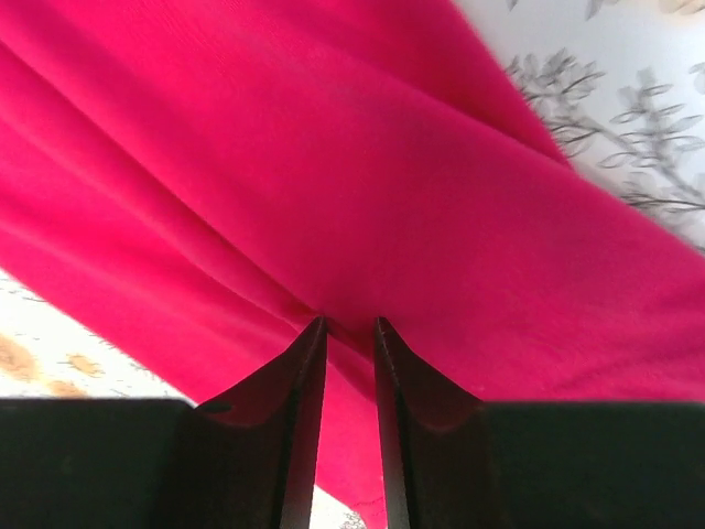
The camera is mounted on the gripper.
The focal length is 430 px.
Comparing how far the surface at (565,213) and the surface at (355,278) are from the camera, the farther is the surface at (355,278).
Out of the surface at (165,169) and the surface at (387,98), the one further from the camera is the surface at (165,169).
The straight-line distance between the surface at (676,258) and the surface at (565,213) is 3.2 centimetres.
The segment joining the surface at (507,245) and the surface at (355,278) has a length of 4.9 centimetres.
